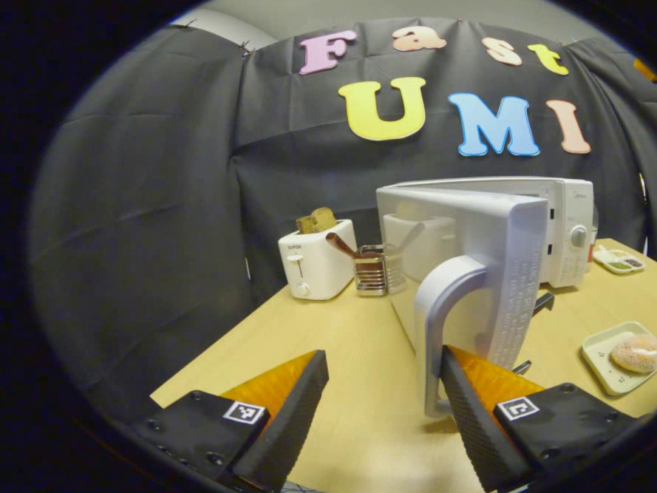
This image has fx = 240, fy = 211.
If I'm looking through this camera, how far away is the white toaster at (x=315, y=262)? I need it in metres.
0.527 m
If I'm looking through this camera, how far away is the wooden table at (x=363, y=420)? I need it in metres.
0.213 m
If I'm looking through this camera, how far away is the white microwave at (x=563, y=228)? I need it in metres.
0.278 m
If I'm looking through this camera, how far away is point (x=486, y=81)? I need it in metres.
0.580 m
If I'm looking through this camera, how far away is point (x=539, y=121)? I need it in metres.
0.540 m
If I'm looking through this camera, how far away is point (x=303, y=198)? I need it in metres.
0.898 m
